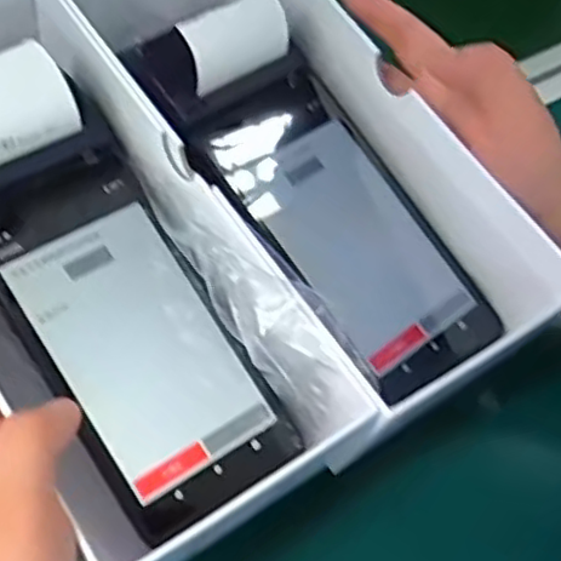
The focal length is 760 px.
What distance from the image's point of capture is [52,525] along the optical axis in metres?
0.23

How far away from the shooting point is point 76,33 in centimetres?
35.0

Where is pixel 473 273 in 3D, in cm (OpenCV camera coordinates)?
(9.5, -0.3, 38.8)

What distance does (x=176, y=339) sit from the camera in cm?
36.6

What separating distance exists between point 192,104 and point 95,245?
0.08 meters

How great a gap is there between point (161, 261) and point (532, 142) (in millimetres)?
172

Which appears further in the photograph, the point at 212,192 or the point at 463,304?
the point at 463,304

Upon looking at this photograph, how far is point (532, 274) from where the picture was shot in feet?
1.17

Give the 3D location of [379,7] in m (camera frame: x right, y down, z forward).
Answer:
(0.048, -0.132, 0.389)

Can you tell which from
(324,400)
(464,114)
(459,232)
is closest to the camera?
(324,400)

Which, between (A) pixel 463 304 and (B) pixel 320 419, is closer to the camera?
(B) pixel 320 419

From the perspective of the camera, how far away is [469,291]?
1.266 ft

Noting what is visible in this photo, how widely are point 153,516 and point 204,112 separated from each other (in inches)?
7.25

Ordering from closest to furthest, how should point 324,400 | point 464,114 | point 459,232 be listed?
1. point 324,400
2. point 464,114
3. point 459,232

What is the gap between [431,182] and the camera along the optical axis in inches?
14.98

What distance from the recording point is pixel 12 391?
31.6 centimetres

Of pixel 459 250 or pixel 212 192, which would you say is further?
pixel 459 250

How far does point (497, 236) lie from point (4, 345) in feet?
0.75

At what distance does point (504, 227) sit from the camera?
357 millimetres

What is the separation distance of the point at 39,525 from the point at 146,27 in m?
0.28

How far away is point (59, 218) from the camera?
329mm

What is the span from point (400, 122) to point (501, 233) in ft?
0.24

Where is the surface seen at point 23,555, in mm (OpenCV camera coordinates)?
(-78, 84, 222)
